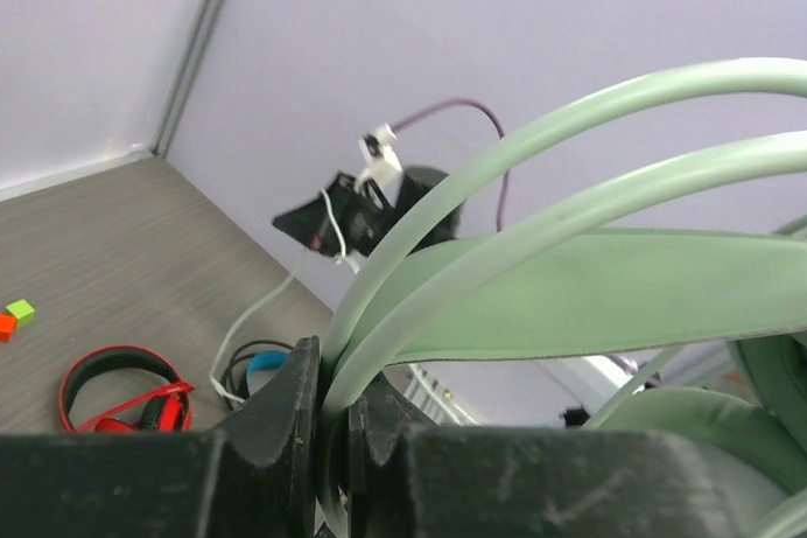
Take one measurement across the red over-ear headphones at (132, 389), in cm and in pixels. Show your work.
Real size ~ 16.1 cm
Edges: (60, 389), (191, 389)
Size in pixels = 191 - 60 = 131 px
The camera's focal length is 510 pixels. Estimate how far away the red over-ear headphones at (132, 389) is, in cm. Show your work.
Depth = focal length * real size / size in pixels = 510 * 16.1 / 131 = 62.7 cm
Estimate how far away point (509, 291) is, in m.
0.109
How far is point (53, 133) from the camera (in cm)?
83.2
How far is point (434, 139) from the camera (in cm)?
82.2
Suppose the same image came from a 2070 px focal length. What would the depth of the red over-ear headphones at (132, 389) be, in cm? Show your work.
Depth = focal length * real size / size in pixels = 2070 * 16.1 / 131 = 254.4 cm
